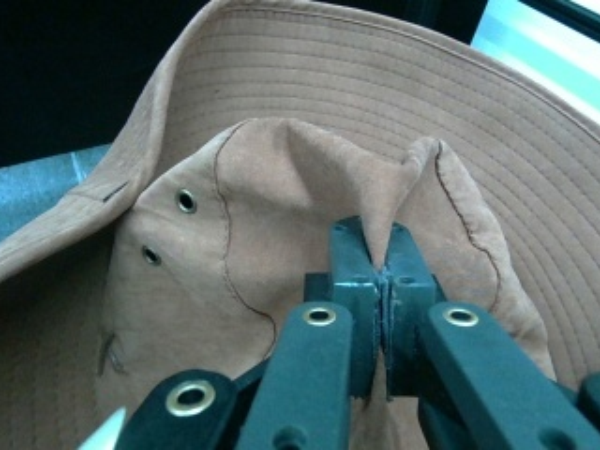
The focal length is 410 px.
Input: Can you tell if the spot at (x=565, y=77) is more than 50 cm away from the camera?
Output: yes
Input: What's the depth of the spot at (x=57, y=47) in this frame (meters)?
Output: 1.051 m
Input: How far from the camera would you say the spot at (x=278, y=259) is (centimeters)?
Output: 14.6 cm
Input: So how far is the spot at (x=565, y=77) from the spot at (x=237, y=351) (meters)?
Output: 1.415 m
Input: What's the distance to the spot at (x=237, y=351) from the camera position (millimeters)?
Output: 161 mm
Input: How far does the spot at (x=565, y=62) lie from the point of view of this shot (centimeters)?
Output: 116.8 cm
